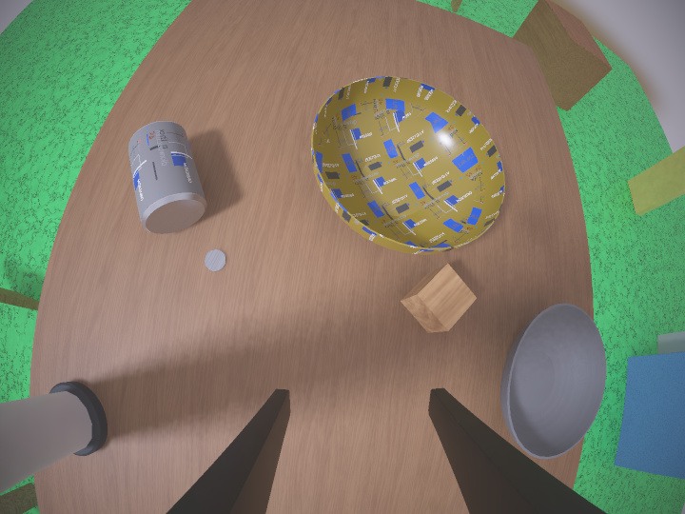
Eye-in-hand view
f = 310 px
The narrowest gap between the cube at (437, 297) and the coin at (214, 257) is 19.7 cm.
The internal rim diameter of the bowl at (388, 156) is 21.6 cm.
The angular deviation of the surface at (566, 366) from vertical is 57°.
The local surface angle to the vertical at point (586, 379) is 35°.
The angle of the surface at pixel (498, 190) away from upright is 5°.
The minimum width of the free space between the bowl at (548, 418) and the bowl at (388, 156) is 11.7 cm.
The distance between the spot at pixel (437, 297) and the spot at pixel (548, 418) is 25.9 cm.
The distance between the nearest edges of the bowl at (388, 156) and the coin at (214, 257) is 12.5 cm.
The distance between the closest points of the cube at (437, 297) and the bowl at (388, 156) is 1.3 cm.
